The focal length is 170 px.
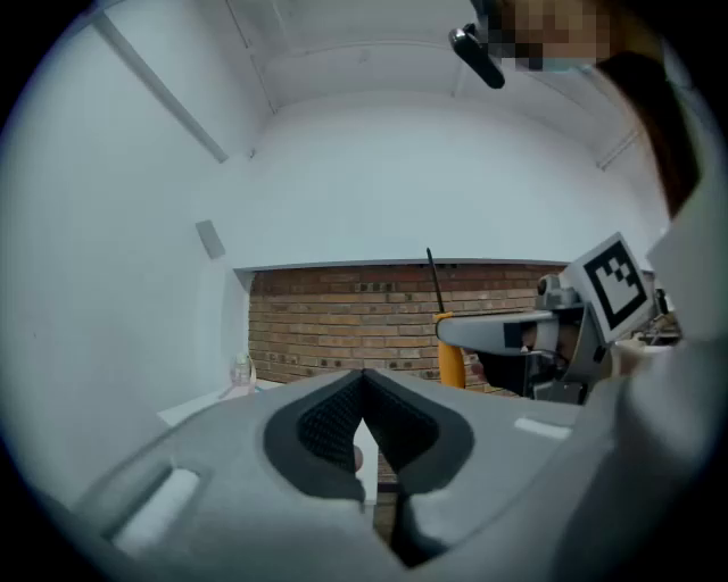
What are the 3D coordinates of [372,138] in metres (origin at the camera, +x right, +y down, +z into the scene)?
(0.056, -0.996, 0.927)

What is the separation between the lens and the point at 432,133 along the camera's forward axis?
90.3 centimetres

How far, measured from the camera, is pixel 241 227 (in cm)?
90.0

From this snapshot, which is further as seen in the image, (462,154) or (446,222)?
(462,154)

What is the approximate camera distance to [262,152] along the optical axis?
39.64 inches

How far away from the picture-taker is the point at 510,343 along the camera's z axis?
4.27 inches

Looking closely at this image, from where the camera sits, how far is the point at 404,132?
36.15 inches

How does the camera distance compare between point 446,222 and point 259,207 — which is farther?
point 259,207

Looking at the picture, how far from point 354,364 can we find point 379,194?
0.914 metres

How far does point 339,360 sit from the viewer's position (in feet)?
2.884

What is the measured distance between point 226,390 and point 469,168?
6.117 feet

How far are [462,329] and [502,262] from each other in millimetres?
909

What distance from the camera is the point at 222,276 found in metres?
0.809

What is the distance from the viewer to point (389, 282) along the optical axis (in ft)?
3.040

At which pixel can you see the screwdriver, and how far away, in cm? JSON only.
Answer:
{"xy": [452, 365], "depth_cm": 16.6}

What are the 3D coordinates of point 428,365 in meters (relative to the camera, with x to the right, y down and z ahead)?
(0.339, 0.412, 0.834)

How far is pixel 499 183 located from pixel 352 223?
96.0 cm

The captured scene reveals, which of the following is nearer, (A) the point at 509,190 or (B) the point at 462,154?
(A) the point at 509,190
